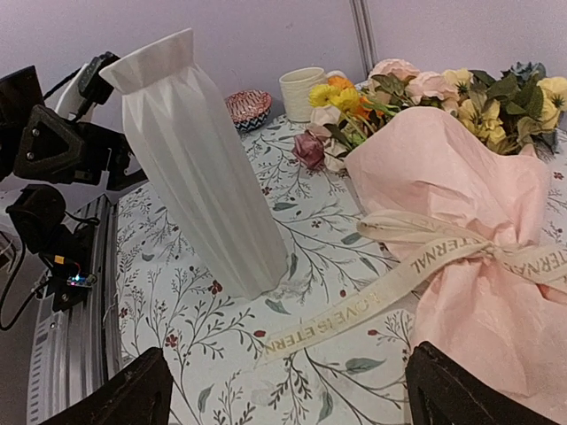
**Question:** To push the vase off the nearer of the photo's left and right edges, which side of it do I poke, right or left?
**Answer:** Right.

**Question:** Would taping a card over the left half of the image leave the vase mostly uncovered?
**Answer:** No.

